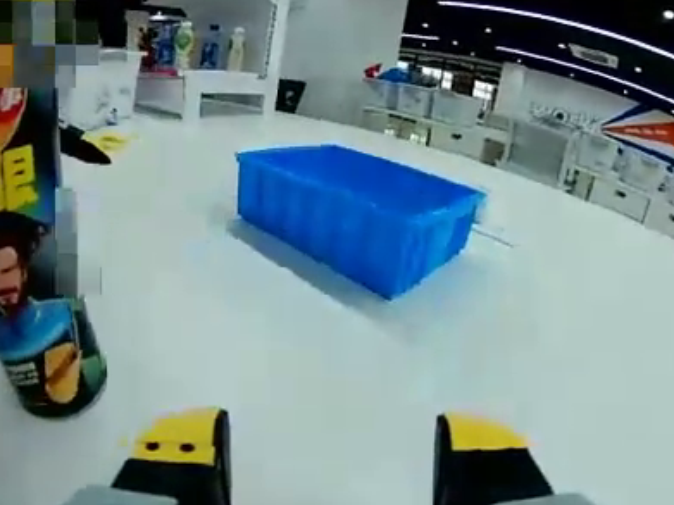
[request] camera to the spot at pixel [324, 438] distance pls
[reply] 173 millimetres
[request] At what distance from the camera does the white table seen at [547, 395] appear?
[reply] 209 millimetres
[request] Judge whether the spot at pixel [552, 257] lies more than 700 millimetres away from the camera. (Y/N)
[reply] N
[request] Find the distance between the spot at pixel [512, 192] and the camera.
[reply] 731 millimetres
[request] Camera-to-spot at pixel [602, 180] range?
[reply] 1749 millimetres
